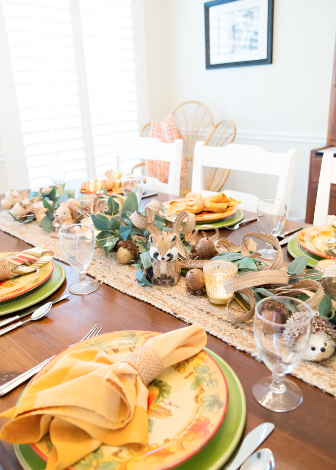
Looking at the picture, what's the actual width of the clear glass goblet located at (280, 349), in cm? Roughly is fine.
Around 7 centimeters, I'd say.

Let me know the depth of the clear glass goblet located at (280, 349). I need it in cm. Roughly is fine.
80 centimeters or so.

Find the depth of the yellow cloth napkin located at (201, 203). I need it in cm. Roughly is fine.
145 centimeters, roughly.

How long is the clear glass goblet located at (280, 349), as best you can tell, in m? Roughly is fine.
Around 0.17 meters long.

